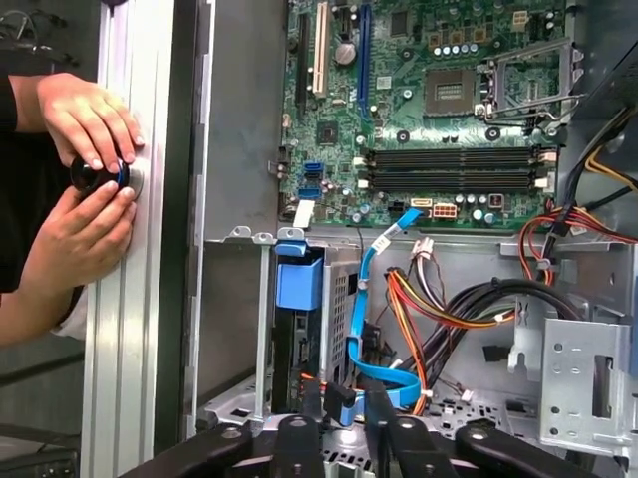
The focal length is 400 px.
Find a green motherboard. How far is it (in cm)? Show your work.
Pixel: (389, 134)
Edges: (284, 106), (534, 116)
Size in the image = √((534 - 284)² + (116 - 106)²) = 250 px
Real size ≈ 22.1 cm
Depth = focal length × real size / size in the image = 400 × 22.1 / 250 = 35.4 cm
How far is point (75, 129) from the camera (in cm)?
40.9
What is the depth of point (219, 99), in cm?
29.8
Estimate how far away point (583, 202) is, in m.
0.311
